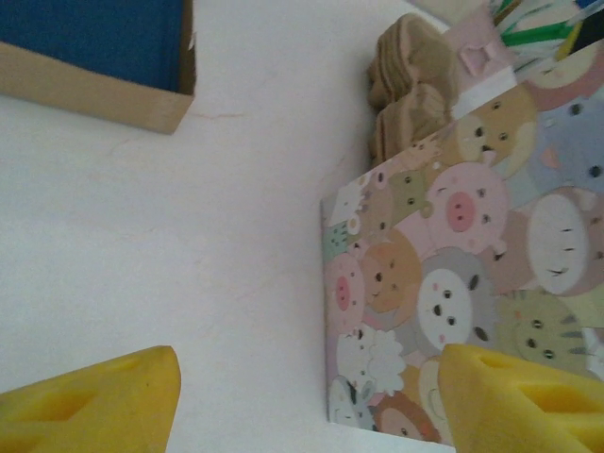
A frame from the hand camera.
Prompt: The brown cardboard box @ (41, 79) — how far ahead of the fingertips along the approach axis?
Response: 0.18 m.

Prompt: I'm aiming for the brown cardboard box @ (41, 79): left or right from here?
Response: Left.

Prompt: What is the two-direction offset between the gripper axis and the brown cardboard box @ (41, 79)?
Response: 0.17 m left; 0.06 m up.

